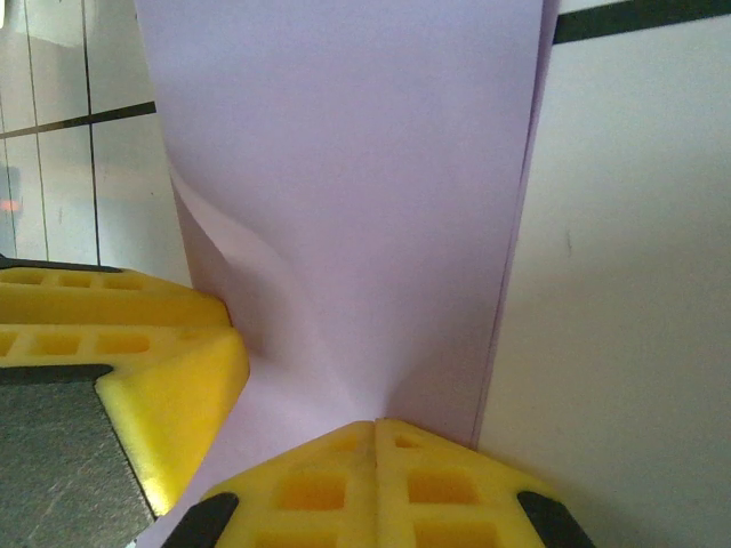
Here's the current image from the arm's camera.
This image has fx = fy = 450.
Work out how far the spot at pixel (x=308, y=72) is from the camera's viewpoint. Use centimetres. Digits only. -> 9.8
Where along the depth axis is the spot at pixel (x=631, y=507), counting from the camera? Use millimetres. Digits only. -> 63
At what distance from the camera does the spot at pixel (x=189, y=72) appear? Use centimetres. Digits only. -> 13.3
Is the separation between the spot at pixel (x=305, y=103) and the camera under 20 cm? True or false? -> True.
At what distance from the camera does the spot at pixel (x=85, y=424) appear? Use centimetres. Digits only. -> 7.9
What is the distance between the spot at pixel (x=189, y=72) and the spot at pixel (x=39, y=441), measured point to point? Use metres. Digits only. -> 0.106
